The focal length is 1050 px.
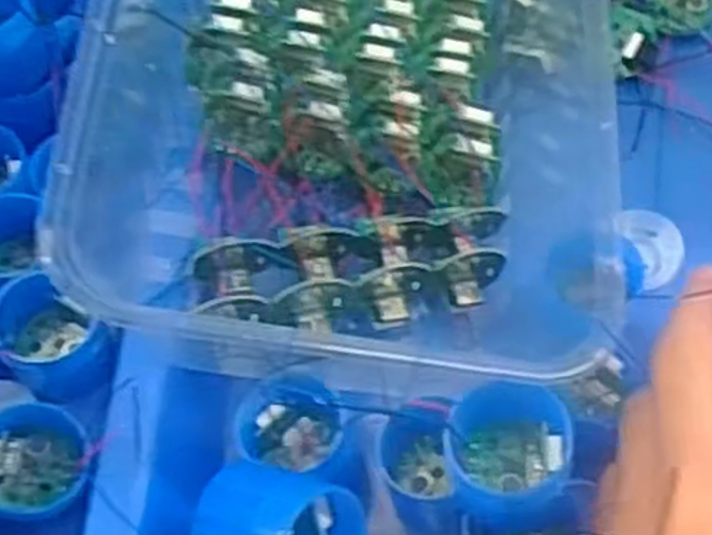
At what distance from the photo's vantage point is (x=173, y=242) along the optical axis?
31.0 centimetres

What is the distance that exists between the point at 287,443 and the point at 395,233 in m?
0.070

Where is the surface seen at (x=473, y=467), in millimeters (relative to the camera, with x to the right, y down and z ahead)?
(29, 49, 254)

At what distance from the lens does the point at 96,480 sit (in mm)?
280

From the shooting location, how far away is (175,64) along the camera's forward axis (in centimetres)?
33.2

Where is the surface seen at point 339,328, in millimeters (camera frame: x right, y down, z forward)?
(-4, 18, 305)

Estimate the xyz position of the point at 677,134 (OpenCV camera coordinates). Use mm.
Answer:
(108, -44, 341)

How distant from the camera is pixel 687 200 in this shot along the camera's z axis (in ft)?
1.081

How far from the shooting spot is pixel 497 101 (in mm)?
343

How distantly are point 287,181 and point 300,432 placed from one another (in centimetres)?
7.6

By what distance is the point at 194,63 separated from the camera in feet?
1.090

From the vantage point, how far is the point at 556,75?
0.343 m

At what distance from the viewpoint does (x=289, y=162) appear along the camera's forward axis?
32.2 centimetres

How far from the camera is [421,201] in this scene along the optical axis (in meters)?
0.328

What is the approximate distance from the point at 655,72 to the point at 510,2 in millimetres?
57
